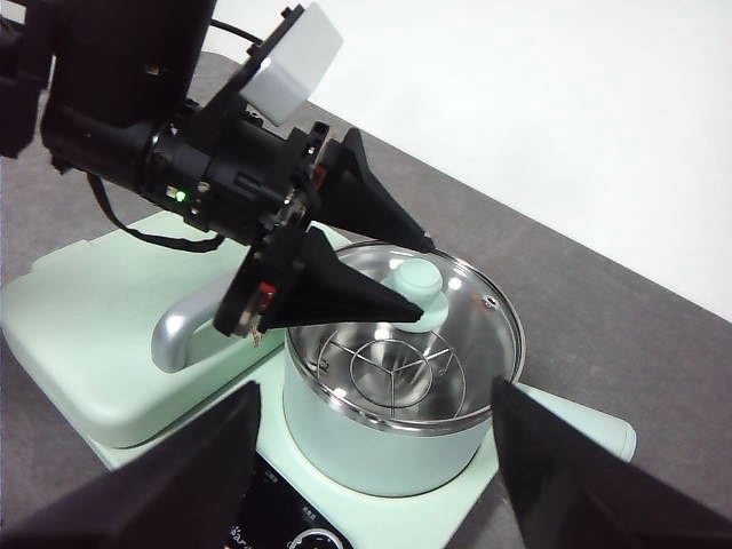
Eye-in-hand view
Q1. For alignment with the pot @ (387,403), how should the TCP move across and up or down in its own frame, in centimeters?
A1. 0.8cm right, 14.5cm down

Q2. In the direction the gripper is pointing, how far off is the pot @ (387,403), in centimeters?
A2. 20.1cm

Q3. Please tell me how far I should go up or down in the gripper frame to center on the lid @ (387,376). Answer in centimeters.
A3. 13.8cm down

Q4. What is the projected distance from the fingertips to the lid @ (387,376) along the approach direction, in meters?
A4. 0.224m

